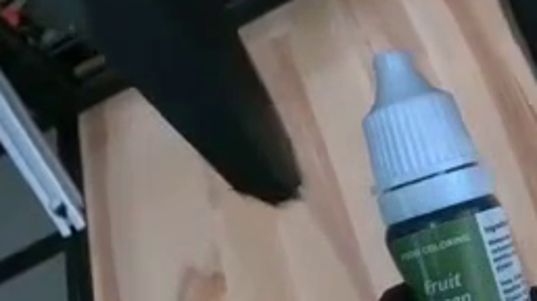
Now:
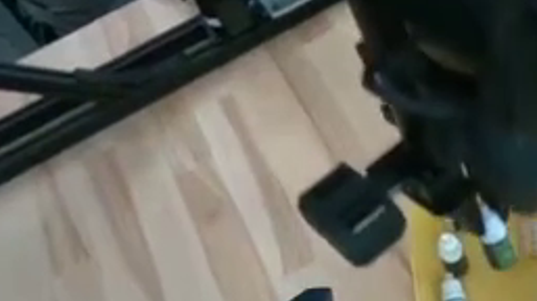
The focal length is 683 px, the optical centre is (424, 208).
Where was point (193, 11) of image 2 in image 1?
out of view
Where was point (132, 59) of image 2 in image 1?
out of view
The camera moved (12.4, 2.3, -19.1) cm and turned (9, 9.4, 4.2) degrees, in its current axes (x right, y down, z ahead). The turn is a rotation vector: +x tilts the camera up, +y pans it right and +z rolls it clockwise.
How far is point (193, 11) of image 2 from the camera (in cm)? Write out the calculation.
In image 1: out of view, so can't triangulate
Depth: about 78.4 cm
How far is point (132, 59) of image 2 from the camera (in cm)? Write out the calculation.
In image 1: out of view, so can't triangulate
Depth: about 73.1 cm
